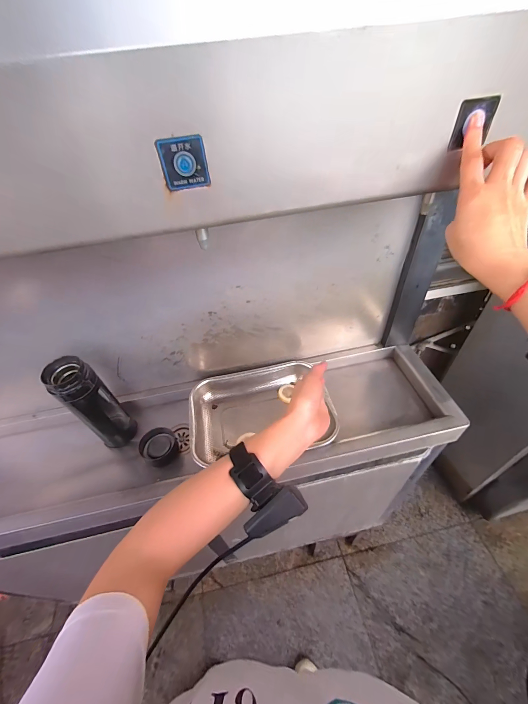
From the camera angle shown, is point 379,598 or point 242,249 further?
point 379,598

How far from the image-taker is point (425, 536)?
1261mm

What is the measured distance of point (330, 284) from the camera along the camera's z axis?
0.580m

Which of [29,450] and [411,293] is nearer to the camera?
[411,293]

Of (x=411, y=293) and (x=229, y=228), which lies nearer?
(x=229, y=228)

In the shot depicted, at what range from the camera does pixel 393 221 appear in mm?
503

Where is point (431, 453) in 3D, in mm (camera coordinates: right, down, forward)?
(374, 225, 652)

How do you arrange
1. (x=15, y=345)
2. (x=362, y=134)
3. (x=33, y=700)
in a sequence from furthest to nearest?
1. (x=15, y=345)
2. (x=362, y=134)
3. (x=33, y=700)

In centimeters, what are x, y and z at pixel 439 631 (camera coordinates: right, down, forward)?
(62.6, 99.9, 104.7)

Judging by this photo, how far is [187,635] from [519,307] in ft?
4.945

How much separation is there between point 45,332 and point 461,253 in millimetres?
980

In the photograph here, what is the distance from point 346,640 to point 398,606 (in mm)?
226

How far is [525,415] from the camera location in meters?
0.949

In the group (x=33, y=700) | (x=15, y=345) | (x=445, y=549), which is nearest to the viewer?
(x=33, y=700)

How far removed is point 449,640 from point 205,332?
1369 mm

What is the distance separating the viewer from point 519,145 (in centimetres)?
27.9

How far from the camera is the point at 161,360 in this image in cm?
62.7

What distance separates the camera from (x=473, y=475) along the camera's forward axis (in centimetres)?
118.0

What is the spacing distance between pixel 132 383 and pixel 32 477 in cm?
31.9

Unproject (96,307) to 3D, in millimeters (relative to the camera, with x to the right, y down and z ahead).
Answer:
(-295, -79, 516)

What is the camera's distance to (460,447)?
1237 millimetres

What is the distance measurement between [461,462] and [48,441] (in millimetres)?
1474

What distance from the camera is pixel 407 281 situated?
0.587 metres
